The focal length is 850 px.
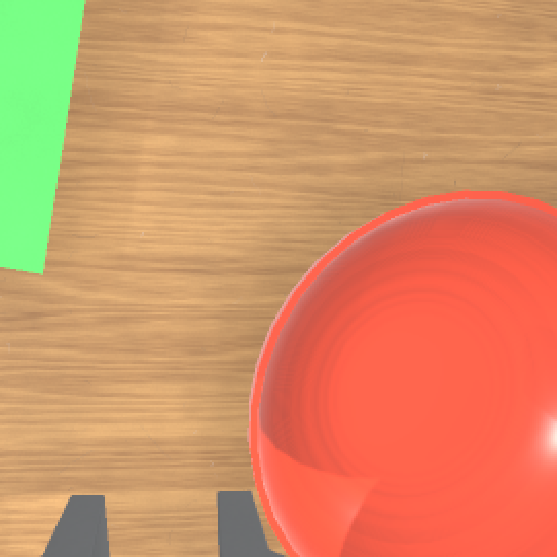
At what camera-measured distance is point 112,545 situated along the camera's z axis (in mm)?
349

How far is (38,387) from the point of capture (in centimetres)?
33.7

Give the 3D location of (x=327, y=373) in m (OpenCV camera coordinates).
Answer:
(0.021, 0.041, 0.365)

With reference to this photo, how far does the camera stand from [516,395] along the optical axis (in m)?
0.39

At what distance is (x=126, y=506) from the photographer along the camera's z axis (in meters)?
0.35

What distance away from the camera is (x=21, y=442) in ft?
1.10

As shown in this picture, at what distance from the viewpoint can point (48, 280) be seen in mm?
335

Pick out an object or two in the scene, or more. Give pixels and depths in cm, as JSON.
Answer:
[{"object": "bowl", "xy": [457, 403], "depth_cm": 38.4}]

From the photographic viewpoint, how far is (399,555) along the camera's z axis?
36.4cm

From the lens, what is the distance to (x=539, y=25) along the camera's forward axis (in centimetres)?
38.5
